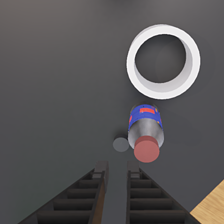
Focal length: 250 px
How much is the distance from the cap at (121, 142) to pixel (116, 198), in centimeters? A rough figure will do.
Approximately 13 cm.
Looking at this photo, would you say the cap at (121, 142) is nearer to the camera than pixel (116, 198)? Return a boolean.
True
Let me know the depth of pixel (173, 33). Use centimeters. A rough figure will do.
It's about 30 cm away.
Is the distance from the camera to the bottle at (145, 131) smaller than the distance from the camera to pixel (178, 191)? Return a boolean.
True
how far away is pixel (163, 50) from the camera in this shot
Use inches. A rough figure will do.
Estimated at 14 in.
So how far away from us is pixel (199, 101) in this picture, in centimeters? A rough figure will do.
About 37 cm from the camera.
